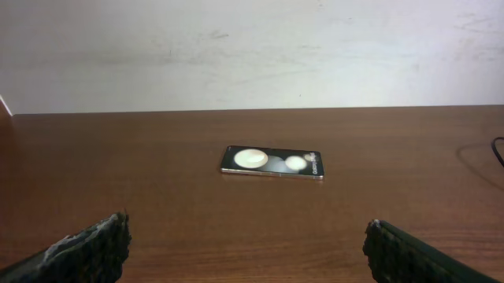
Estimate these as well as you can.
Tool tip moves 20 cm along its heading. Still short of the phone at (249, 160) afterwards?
Yes
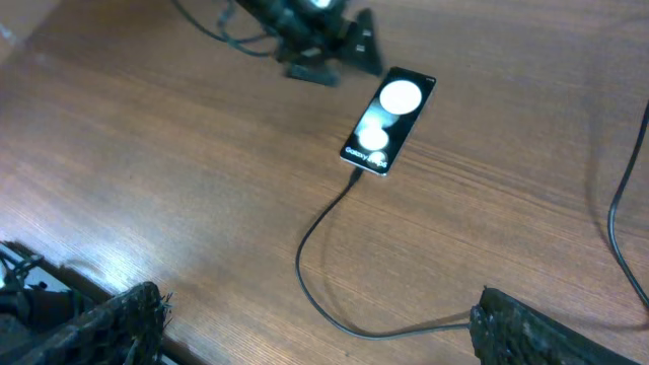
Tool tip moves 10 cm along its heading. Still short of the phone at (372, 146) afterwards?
Yes
